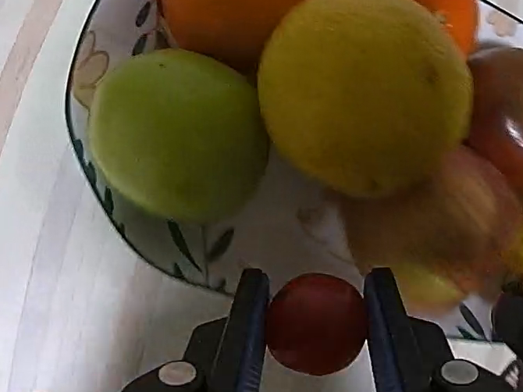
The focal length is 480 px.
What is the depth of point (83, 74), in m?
0.156
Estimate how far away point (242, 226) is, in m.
0.184
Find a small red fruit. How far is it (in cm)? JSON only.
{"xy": [316, 324], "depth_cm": 10.3}
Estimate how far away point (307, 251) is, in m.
0.192
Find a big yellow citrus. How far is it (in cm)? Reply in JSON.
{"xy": [364, 87], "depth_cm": 11.4}
